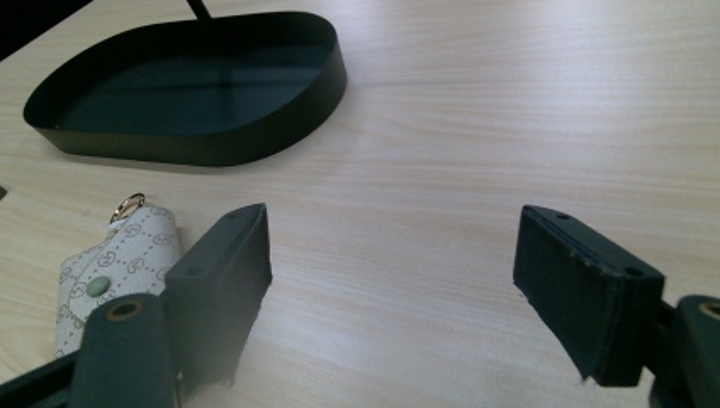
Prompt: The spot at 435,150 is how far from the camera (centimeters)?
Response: 22.1

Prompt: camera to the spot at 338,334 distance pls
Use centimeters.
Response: 16.5

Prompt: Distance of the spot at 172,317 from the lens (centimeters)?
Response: 6.8

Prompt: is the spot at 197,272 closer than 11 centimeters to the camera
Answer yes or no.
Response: yes

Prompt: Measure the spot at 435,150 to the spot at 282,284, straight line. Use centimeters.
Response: 11.7

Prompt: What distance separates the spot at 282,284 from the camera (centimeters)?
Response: 18.7

